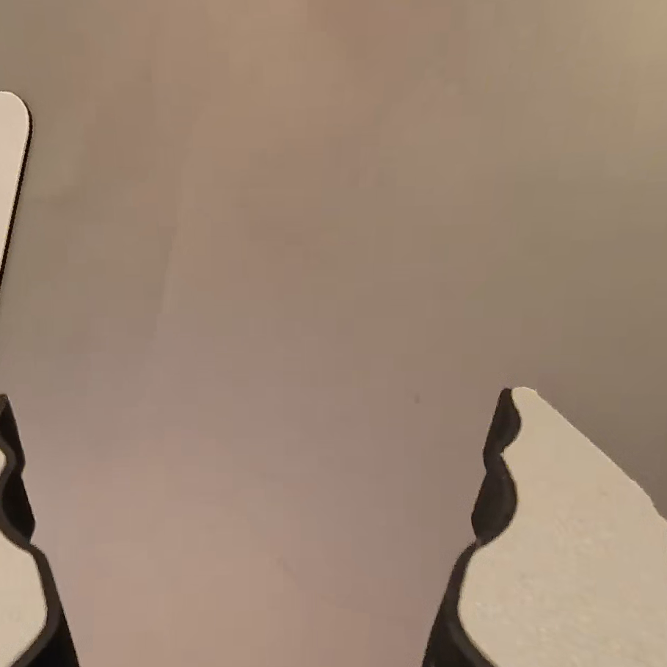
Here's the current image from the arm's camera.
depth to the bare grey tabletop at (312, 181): 0.295 m.
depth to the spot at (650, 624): 0.072 m.
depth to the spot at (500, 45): 0.283 m.
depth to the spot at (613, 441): 0.229 m.
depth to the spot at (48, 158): 0.355 m.
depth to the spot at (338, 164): 0.293 m.
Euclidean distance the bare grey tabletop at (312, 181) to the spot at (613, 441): 0.171 m.
